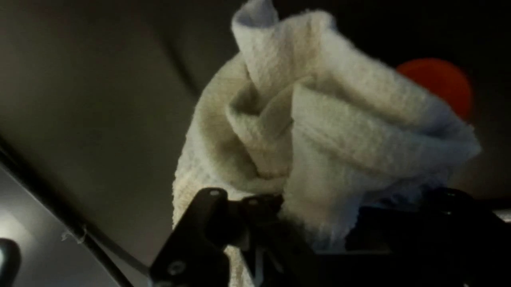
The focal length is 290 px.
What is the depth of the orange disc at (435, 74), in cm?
12.1
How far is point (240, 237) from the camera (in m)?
0.123
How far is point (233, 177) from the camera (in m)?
0.144
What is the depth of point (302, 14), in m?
0.121
